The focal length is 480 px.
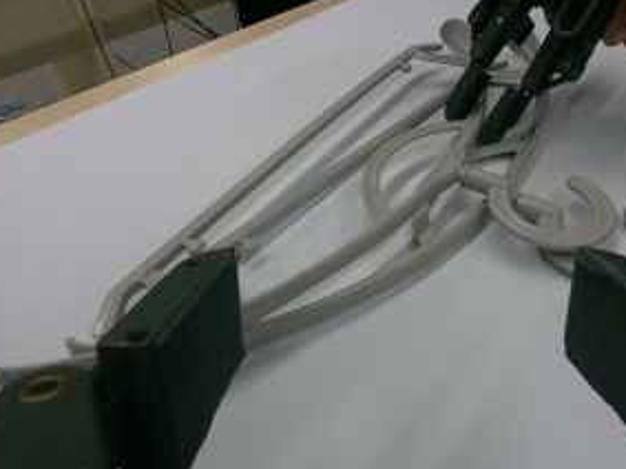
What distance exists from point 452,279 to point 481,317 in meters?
0.026

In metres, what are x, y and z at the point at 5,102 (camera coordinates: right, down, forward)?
(-1.215, -0.523, 2.062)

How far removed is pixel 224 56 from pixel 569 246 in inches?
15.43

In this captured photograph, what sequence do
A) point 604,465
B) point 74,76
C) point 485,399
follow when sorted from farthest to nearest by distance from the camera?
point 74,76 > point 485,399 > point 604,465

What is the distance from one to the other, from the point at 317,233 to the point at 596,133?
0.209 meters

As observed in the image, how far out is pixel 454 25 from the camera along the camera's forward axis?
40.3 cm

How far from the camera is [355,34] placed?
50.4cm

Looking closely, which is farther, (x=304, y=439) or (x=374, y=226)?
(x=374, y=226)

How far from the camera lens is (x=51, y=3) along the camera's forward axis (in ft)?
4.866

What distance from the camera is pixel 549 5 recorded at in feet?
0.948

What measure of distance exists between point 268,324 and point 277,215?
8.1 cm

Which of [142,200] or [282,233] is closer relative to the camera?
[282,233]

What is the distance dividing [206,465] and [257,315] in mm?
68

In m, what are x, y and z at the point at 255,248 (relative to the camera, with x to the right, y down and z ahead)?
(-0.031, 0.008, 0.270)

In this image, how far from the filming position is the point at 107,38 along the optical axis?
1617 mm

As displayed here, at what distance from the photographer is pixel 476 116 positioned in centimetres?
32.9

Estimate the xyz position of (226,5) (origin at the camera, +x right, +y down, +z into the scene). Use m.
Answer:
(-0.308, -0.833, 1.804)

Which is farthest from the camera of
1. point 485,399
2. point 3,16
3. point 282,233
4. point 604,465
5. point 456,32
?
point 3,16

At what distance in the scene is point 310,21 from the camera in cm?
54.9

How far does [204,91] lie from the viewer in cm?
43.9

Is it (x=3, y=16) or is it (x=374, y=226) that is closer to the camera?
(x=374, y=226)

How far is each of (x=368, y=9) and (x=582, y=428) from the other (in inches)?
20.27

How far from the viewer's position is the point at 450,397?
188 millimetres
